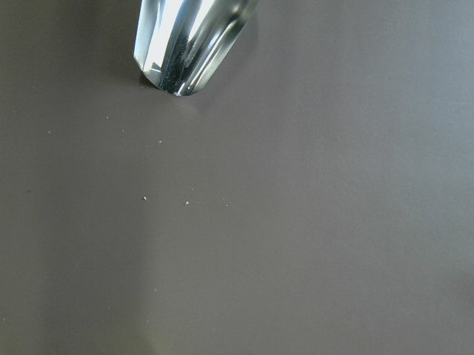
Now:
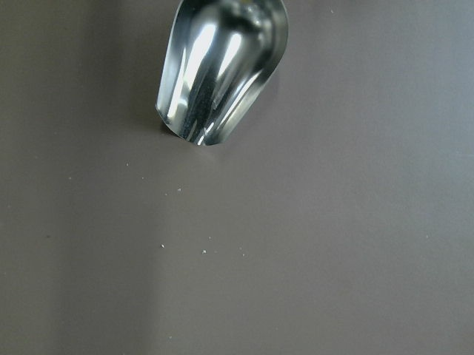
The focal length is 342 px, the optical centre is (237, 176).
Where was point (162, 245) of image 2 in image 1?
[144, 198]
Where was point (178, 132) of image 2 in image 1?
[157, 83]
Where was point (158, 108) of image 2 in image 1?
[136, 58]
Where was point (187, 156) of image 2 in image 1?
[167, 109]
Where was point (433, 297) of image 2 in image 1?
[414, 244]
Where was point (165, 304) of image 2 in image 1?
[149, 256]
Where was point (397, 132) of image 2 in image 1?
[375, 82]
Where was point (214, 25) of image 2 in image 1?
out of view
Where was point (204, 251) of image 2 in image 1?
[187, 203]
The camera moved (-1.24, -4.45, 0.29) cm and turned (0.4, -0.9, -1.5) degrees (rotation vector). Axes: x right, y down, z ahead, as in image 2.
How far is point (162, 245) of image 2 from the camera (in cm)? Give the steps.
Match in image 1: (144, 198)
Lens distortion: small
Without the rotation = (144, 198) rotated by (-0.4, 0.9, 1.5) degrees = (149, 198)
Disparity in y = 198 - 245 = -47 px
Pixels from centre = 198 - 176 = 22 px
Depth = (focal length * move down - pixels from centre * move ahead) / disparity = (342 * (-4.45) - 22 * 0.29) / (-47) = (-1521.9 - 6.38) / (-47) = -1528.28 / (-47) = 32.5 cm
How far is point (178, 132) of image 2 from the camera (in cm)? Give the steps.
Match in image 1: (157, 83)
Lens distortion: small
Without the rotation = (157, 83) rotated by (-0.4, 0.9, 1.5) degrees = (165, 84)
Disparity in y = 84 - 132 = -48 px
Pixels from centre = 84 - 176 = -92 px
Depth = (focal length * move down - pixels from centre * move ahead) / disparity = (342 * (-4.45) - (-92) * 0.29) / (-48) = (-1521.9 - (-26.68)) / (-48) = -1495.22 / (-48) = 31.2 cm
